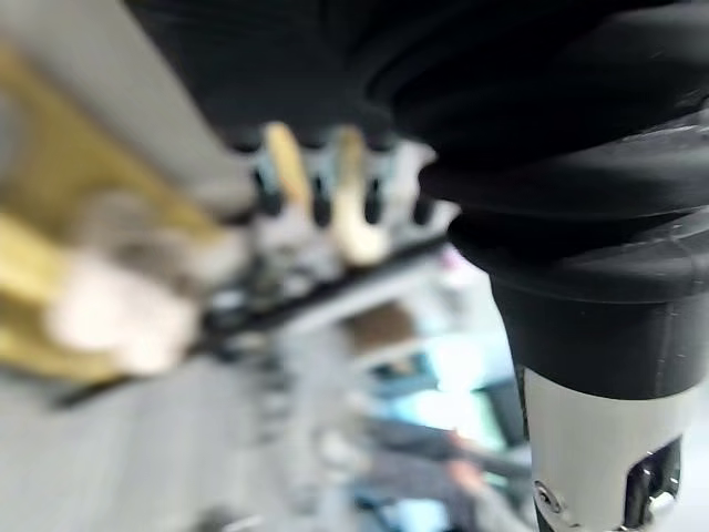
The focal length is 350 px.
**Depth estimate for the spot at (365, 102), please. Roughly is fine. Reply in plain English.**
84 mm or so.

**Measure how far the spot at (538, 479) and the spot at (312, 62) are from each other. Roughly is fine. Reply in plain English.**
~143 mm

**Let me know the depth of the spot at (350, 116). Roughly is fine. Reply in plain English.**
Approximately 99 mm.

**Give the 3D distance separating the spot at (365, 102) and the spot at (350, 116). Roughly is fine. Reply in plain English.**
I get 17 mm.

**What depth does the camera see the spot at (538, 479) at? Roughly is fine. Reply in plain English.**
Depth: 119 mm.

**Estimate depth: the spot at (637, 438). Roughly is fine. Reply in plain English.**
92 mm from the camera.

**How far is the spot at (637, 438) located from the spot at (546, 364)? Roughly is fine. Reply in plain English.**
About 29 mm.

